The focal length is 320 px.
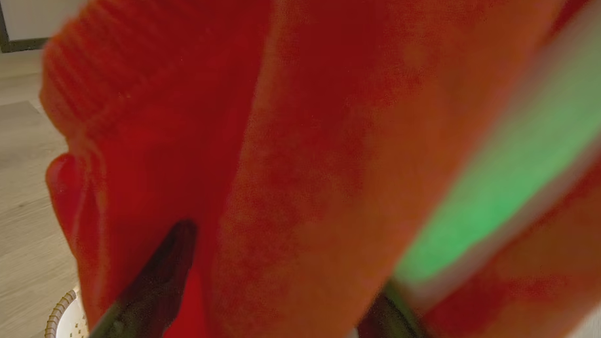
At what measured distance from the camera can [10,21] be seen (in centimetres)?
99.6

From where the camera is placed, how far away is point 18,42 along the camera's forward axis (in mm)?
1051

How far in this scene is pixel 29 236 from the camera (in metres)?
0.553

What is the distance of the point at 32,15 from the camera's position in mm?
1037

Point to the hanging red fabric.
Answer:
(297,136)

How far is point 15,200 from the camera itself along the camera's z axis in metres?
0.604

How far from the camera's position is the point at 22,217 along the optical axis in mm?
578

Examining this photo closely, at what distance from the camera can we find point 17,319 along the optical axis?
435 mm

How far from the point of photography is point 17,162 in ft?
2.247
